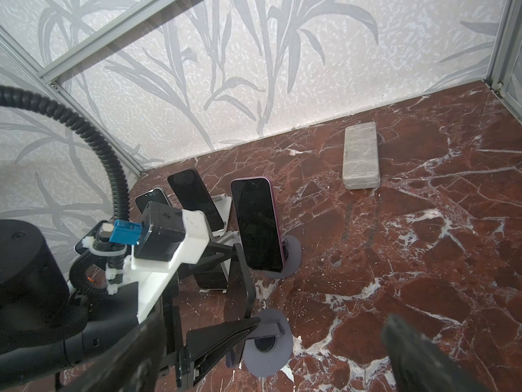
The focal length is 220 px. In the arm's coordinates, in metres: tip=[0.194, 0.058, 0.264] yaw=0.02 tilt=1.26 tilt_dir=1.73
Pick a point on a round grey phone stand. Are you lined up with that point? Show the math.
Round grey phone stand: pixel (291, 244)
Where the gripper would land if it went straight down: (356, 391)
Gap right in the image ≈ -0.070 m
Gap up in the image ≈ 0.206 m
Image right, in the arm's axes = (cos(yaw), sin(yaw)) = (cos(0.02), sin(0.02)) = (1.000, 0.020)
Image up, in the arm's axes = (-sin(yaw), cos(yaw)) = (-0.020, 1.000)
Move = gap right × image right + gap up × image up = -0.070 × (1.000, 0.020) + 0.206 × (-0.020, 1.000) = (-0.074, 0.205) m
Goal = tip + move = (0.194, 0.058) + (-0.074, 0.205) = (0.120, 0.263) m
Length of the move = √((-0.074)² + 0.205²) = 0.218 m
Lined up (within 0.02 m)? 0.218 ≥ 0.02, so no
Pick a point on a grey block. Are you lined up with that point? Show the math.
Grey block: pixel (360, 162)
Where the gripper would land if it went straight down: (356, 391)
Gap right in the image ≈ 0.095 m
Gap up in the image ≈ 0.323 m
Image right, in the arm's axes = (cos(yaw), sin(yaw)) = (cos(0.02), sin(0.02)) = (1.000, 0.020)
Image up, in the arm's axes = (-sin(yaw), cos(yaw)) = (-0.020, 1.000)
Move = gap right × image right + gap up × image up = 0.095 × (1.000, 0.020) + 0.323 × (-0.020, 1.000) = (0.089, 0.325) m
Goal = tip + move = (0.194, 0.058) + (0.089, 0.325) = (0.283, 0.383) m
Length of the move = √(0.089² + 0.325²) = 0.337 m
Lined up (within 0.02 m)? 0.337 ≥ 0.02, so no
